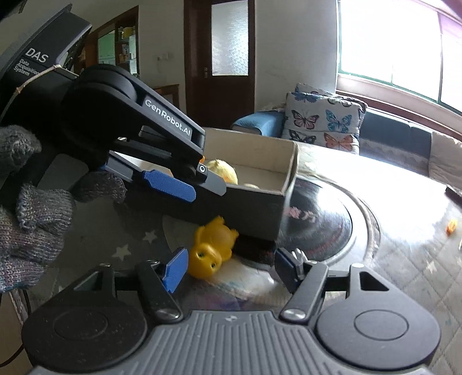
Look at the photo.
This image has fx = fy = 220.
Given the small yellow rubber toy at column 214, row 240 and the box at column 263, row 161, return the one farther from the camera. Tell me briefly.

The box, by depth.

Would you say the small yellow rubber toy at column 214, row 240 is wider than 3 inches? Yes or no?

no

